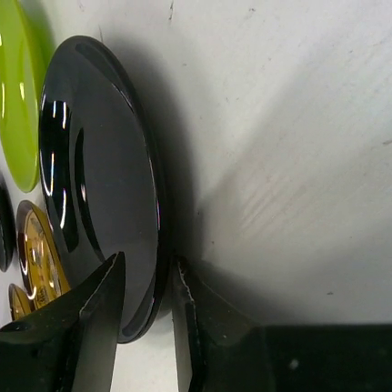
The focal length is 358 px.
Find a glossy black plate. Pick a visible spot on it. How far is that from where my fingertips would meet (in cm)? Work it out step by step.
Where the fingertips would meet: at (148, 263), depth ≈ 14.9 cm
Glossy black plate: at (91, 164), depth ≈ 19.7 cm
Forward = object depth - fingertip depth = 19.7 - 14.9 = 4.8 cm
Right of the fingertips ≈ -3.3 cm
Down from the fingertips ≈ -4.9 cm
Distance = √(forward² + right² + down²) = √(4.8² + (-3.3)² + (-4.9)²) = 7.6 cm
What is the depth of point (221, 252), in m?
0.128
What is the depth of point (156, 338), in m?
0.182
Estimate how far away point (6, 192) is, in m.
0.479
